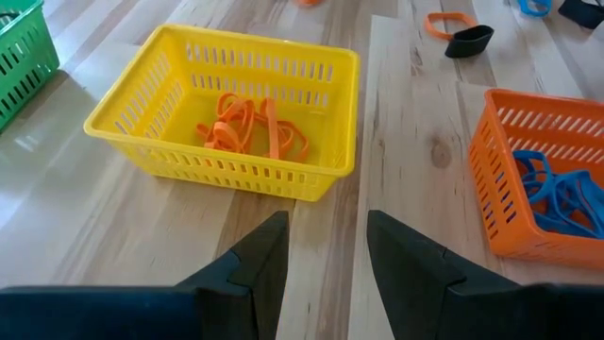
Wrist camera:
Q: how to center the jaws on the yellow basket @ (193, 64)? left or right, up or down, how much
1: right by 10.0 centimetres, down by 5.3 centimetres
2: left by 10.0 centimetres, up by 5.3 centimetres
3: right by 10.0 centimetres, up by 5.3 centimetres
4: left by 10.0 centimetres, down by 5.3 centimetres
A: 2: left by 10.0 centimetres, up by 5.3 centimetres
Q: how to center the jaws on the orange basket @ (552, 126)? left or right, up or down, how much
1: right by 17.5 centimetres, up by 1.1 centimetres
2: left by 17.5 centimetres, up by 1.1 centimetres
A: 1: right by 17.5 centimetres, up by 1.1 centimetres
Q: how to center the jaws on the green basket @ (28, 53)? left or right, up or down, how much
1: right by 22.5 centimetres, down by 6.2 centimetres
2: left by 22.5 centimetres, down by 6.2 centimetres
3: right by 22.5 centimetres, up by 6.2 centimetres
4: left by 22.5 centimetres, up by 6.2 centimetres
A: 4: left by 22.5 centimetres, up by 6.2 centimetres
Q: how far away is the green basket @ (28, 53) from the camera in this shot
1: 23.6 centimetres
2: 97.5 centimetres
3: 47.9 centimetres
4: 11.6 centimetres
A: 1: 23.6 centimetres
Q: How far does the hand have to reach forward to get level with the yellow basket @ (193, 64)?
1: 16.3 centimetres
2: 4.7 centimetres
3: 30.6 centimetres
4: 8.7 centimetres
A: 1: 16.3 centimetres
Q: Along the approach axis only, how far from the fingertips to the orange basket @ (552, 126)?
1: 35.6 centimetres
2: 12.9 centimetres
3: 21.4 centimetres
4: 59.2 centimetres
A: 2: 12.9 centimetres
